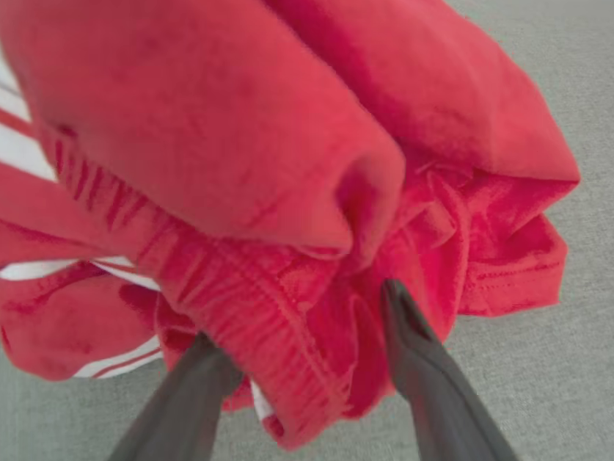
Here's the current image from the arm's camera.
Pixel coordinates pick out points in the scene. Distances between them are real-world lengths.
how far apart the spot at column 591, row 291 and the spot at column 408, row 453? 110 millimetres
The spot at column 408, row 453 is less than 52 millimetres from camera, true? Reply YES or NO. NO
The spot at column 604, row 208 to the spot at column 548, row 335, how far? 76 millimetres
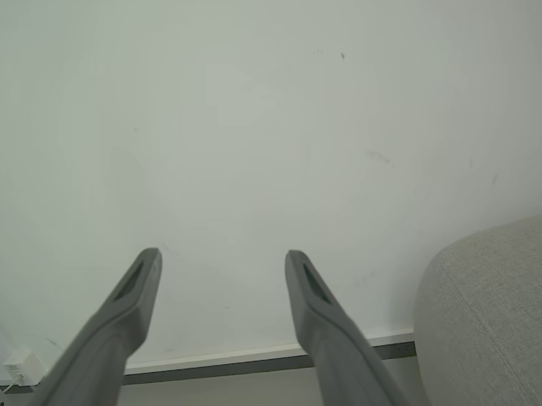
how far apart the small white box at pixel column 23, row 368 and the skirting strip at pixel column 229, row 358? 622 millimetres
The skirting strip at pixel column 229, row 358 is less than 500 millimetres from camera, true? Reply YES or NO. NO
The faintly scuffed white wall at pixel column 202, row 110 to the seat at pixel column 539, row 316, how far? 504 millimetres
